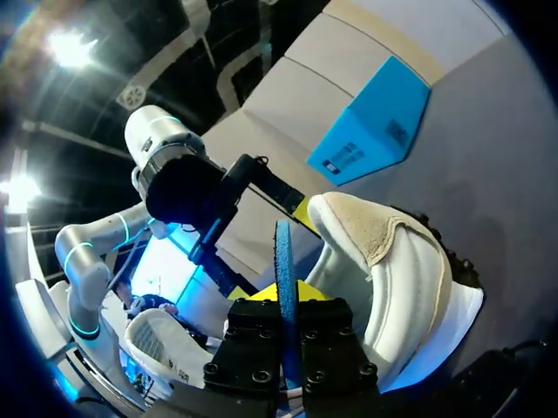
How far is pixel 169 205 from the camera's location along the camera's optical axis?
0.135 m

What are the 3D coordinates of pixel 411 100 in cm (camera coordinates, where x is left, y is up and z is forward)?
(-27.2, 25.7, 28.7)

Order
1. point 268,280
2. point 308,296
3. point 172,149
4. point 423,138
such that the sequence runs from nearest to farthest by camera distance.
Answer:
point 308,296 → point 172,149 → point 423,138 → point 268,280

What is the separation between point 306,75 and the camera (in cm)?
156.6

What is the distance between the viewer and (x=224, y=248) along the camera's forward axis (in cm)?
191.3

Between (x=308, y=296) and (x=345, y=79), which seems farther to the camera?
(x=345, y=79)

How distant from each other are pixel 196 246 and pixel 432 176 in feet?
0.981

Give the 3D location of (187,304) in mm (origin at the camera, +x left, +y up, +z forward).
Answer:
(1162, -1006, 1630)

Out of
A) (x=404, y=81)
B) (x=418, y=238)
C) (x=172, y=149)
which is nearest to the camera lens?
(x=418, y=238)

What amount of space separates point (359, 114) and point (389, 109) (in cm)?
7.8

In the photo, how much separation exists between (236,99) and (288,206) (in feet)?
18.552

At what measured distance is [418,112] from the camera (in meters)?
0.288

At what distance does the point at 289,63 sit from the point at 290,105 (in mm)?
558

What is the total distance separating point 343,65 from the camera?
55.63 inches

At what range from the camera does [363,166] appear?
15.90 inches

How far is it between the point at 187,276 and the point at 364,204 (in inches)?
81.86

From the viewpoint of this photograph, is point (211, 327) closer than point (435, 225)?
No

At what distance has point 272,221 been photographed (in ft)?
5.399

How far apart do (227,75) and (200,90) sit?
2.654 ft

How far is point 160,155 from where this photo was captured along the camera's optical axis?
0.378 feet

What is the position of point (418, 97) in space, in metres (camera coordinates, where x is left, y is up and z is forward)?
(-0.307, 0.282, 0.292)

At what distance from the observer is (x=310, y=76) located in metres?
1.563

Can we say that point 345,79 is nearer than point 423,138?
No
